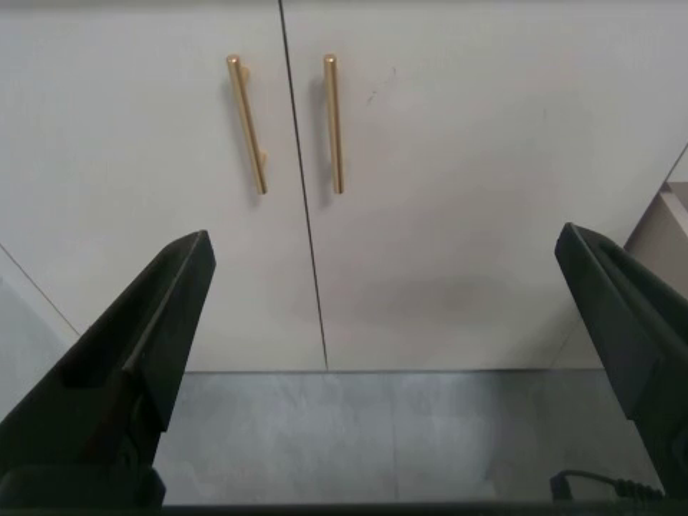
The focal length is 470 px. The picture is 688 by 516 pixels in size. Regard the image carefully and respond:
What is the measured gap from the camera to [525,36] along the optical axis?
14.98 inches

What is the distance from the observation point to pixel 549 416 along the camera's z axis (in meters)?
0.870

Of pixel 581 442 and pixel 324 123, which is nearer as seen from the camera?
pixel 324 123

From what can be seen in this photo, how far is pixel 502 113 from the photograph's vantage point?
17.24 inches

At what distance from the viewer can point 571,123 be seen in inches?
17.60

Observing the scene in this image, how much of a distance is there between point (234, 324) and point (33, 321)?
11.69 inches

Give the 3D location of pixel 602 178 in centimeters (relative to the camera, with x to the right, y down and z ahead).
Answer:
(28.0, -8.7, 50.0)

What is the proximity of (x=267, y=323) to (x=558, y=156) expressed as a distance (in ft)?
1.516

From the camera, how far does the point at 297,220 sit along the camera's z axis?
1.794 feet

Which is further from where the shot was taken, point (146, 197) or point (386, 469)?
point (386, 469)

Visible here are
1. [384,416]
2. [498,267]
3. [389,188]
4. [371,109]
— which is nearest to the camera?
[371,109]

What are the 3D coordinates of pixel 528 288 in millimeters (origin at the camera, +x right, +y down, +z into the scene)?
(258, 43, 652)

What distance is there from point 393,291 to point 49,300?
1.616ft

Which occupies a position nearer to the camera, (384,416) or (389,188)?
(389,188)

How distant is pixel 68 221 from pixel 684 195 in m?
0.713

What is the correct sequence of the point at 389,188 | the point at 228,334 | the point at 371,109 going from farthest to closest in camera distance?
the point at 228,334 → the point at 389,188 → the point at 371,109

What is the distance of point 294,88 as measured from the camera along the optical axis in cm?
41.7

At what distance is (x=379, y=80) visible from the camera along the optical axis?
1.348ft

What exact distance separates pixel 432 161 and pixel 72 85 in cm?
34.3

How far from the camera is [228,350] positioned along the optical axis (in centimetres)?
77.3

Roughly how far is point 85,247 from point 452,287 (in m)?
0.482

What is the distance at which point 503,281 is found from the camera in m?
0.637

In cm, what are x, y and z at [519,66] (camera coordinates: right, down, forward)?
(15.2, -16.6, 40.1)
